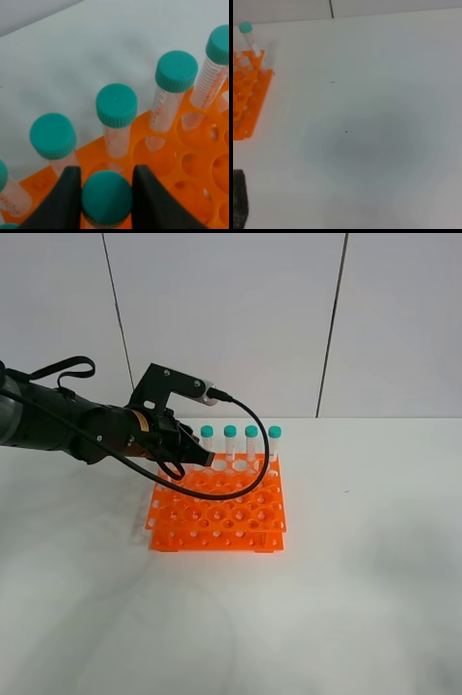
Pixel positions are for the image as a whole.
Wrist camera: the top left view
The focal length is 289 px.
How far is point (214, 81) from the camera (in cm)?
18.1
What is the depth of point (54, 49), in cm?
32.3
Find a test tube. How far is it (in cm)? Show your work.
Position in the image: (107, 198)
Edges: (81, 199), (132, 199)
Apparent size = 132 - 81 = 51 px
Actual size ≈ 1.9 cm
Depth = focal length · actual size / apparent size = 289 · 1.9 / 51 = 10.8 cm
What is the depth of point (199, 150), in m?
0.200
